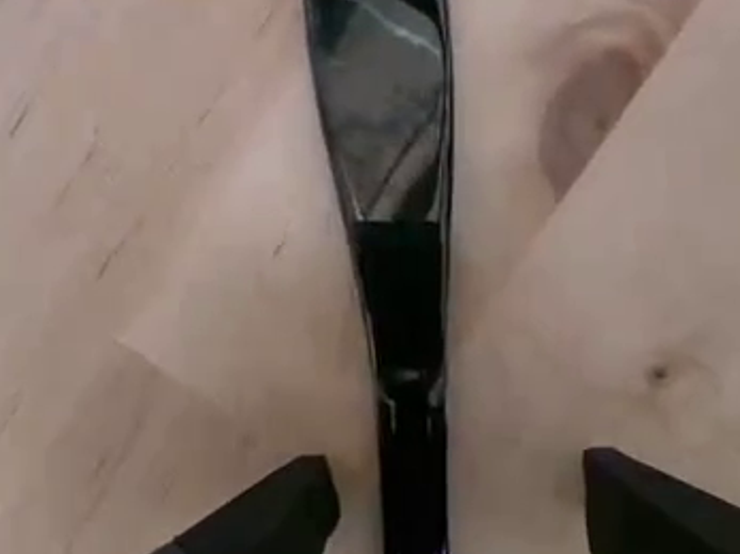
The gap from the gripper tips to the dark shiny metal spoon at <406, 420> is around 0.013 m.
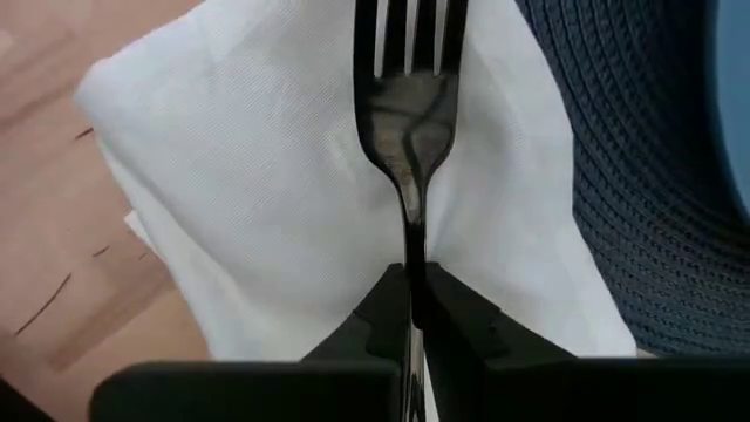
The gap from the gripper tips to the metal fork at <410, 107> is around 0.050 m.
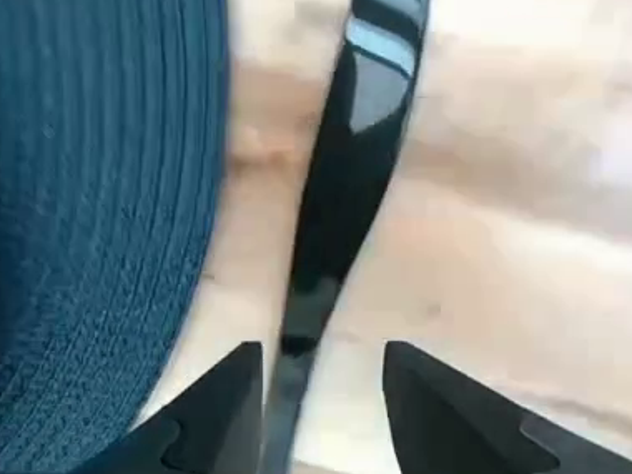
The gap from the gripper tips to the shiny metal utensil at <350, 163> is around 0.051 m.
